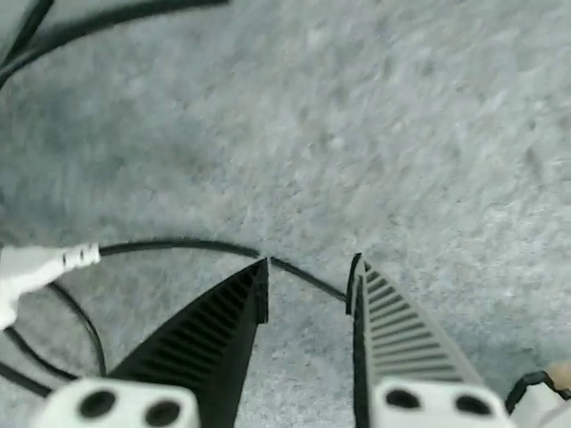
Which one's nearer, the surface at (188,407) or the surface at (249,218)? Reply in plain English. The surface at (188,407) is closer.
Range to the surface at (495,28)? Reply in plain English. Looks like 153 millimeters.
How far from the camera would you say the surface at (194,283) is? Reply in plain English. The surface at (194,283) sits about 202 millimeters away.
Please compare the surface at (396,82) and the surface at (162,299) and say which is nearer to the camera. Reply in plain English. I'd say the surface at (396,82).
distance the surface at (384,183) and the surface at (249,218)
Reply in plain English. About 63 millimeters, straight-line.
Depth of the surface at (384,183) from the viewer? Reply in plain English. Looks like 180 millimeters.
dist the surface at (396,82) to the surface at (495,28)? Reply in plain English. Roughly 41 millimeters.
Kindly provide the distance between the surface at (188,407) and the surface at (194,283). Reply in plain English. It comes to 134 millimeters.
